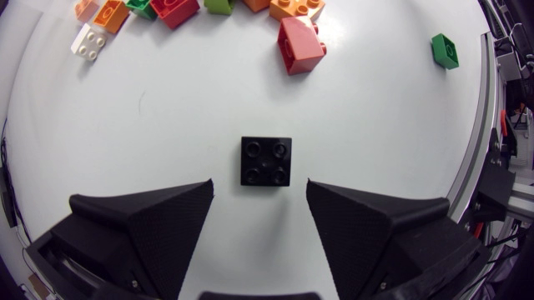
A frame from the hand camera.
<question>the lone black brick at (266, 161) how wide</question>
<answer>~0.031 metres</answer>
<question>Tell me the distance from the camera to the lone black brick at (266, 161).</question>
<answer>~0.117 metres</answer>
